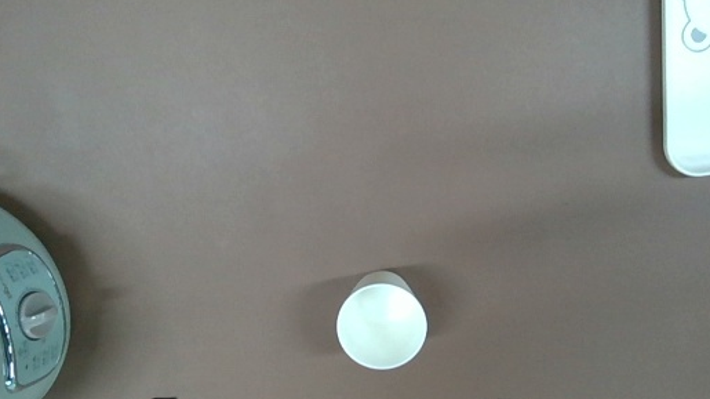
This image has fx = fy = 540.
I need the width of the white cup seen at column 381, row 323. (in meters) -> around 0.076 meters
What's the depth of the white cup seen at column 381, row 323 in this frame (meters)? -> around 0.462 meters
